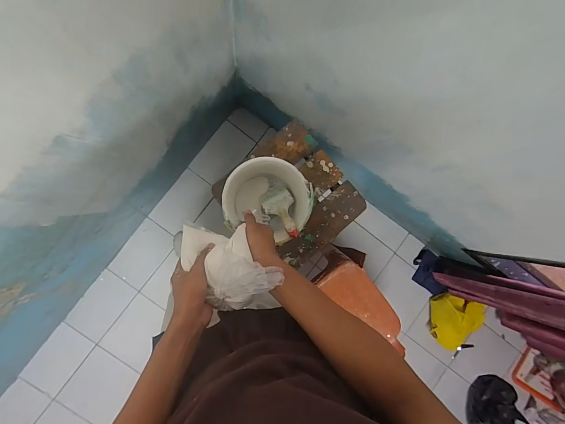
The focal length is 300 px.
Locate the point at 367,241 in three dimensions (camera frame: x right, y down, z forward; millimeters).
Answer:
(416, 146, 1475)

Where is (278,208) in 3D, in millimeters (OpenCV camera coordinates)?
(-9, -9, 678)

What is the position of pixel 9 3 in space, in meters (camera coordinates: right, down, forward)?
(-0.327, -0.250, 0.360)

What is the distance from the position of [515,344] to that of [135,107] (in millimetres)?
1970

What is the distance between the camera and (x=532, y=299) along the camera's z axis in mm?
968

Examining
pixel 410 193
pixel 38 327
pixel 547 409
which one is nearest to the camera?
pixel 410 193

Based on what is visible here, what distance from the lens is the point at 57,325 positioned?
1.301 meters

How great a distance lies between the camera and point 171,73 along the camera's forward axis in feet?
2.420

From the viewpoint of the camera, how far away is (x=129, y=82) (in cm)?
63.0

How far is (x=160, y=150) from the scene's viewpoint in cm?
103.5

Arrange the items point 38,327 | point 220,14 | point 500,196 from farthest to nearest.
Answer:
point 38,327, point 500,196, point 220,14

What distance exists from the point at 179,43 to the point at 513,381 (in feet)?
6.917

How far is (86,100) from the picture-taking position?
564 millimetres

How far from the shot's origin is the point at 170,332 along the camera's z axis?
41.3cm

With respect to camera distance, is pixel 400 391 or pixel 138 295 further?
pixel 138 295

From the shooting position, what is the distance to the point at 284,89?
100.1cm

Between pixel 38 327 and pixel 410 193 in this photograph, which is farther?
pixel 38 327

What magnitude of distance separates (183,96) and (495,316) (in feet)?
5.676

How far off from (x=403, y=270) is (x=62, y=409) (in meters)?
1.669

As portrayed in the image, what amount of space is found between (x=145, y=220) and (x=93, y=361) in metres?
0.668

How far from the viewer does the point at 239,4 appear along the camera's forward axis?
2.445 ft

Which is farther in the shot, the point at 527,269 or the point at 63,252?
the point at 527,269

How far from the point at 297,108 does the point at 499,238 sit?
2.580ft
